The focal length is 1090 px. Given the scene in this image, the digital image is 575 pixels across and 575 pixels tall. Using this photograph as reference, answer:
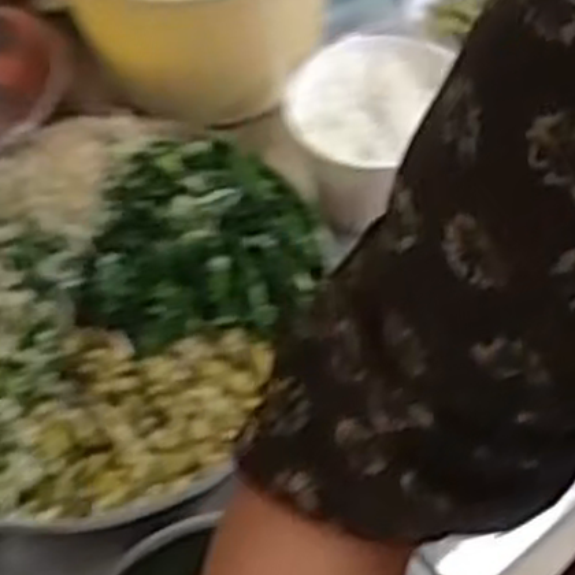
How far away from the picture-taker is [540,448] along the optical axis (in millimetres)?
320

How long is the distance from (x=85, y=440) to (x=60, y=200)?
0.157 m

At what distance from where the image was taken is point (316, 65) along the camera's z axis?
28.76 inches

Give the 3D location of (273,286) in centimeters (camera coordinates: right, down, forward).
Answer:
(-0.8, 0.0, 65.6)

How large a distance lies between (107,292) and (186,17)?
19.8cm

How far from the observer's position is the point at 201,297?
66.0 centimetres

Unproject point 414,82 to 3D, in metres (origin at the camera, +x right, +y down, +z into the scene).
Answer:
(0.085, -0.136, 0.721)

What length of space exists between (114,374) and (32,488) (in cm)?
7.9

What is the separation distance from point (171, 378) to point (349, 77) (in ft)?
0.773

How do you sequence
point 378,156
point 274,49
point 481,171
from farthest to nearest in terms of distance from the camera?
point 274,49 > point 378,156 > point 481,171

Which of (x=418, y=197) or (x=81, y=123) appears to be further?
(x=81, y=123)

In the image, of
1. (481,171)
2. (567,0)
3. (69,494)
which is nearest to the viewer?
(567,0)

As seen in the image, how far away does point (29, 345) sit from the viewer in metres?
0.673

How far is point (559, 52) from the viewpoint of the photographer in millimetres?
215

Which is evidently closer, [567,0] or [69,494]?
[567,0]

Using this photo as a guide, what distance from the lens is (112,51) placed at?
0.760m

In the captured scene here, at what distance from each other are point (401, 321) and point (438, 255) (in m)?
0.031

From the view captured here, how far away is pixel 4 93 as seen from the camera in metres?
0.867

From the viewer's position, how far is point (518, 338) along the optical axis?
0.276m

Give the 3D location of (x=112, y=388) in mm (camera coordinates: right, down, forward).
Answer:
(-103, 59, 645)

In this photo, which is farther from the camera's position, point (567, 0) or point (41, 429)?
point (41, 429)

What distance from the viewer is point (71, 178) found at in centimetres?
69.7

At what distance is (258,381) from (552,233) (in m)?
0.418
